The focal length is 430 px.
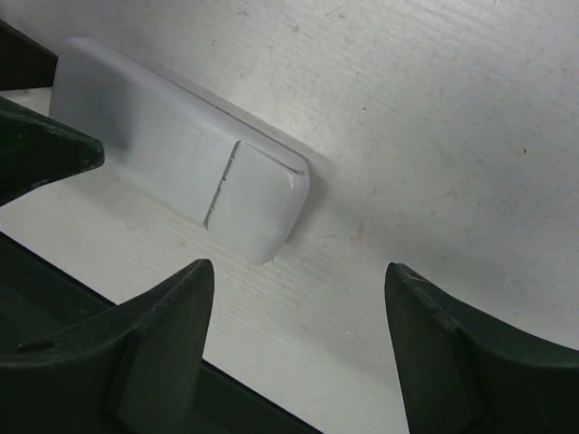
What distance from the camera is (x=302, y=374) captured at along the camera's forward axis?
0.790 feet

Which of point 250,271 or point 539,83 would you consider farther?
point 250,271

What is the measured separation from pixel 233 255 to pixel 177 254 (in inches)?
1.38

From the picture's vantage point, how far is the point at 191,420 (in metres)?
0.285

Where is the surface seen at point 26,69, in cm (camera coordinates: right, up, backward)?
(-12.5, 7.0, -20.5)

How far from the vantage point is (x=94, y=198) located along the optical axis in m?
0.247

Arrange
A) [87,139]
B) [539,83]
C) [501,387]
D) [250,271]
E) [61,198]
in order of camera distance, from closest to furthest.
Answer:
[501,387]
[539,83]
[87,139]
[250,271]
[61,198]

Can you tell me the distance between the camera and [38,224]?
0.269 m

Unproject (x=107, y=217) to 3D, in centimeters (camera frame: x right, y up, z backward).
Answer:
(-10.5, 0.0, -24.8)

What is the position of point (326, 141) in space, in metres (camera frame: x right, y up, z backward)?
(0.017, 0.034, -0.190)

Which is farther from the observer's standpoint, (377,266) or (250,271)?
(250,271)

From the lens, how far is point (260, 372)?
251 millimetres

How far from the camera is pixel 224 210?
0.655 feet

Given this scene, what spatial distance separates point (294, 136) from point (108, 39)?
0.344 ft

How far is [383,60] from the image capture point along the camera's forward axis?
6.73 inches

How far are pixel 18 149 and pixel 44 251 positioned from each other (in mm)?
138

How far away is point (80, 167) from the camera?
0.183 m

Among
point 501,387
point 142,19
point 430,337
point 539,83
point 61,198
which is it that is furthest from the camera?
point 61,198

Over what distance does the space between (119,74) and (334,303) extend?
0.151 m

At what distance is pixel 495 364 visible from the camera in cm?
6.3

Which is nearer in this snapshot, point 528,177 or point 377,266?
point 528,177

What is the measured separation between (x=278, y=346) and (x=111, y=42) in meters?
0.180

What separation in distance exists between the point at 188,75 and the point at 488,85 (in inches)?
5.22
